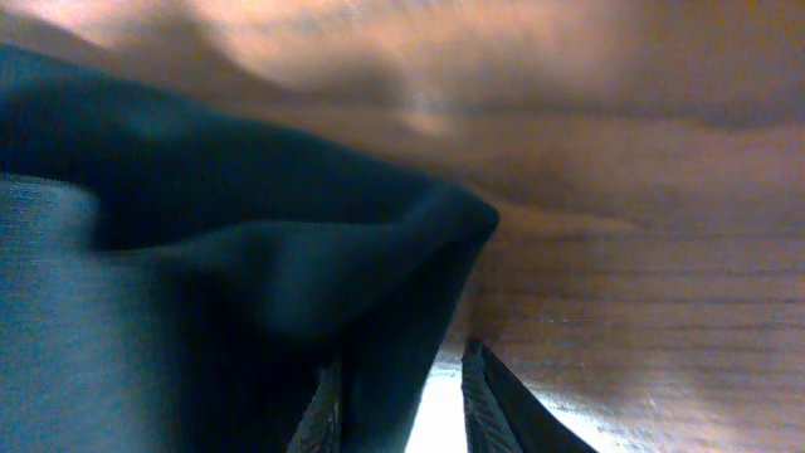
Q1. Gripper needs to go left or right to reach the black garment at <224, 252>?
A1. left

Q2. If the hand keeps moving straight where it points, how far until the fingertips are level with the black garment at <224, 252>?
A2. 0.8 inches

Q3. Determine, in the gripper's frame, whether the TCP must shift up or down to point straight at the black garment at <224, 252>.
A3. up

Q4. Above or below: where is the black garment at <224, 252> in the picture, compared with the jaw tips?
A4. above

